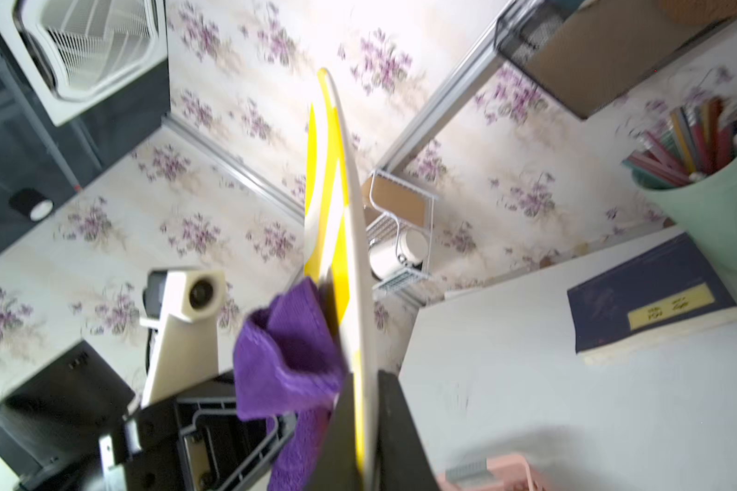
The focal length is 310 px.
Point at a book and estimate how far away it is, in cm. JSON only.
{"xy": [657, 299], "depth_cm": 42.2}
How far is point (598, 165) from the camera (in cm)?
51.7
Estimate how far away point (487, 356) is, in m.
0.645
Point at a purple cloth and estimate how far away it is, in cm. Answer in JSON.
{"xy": [289, 368], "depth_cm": 14.1}
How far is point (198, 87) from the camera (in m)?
0.789
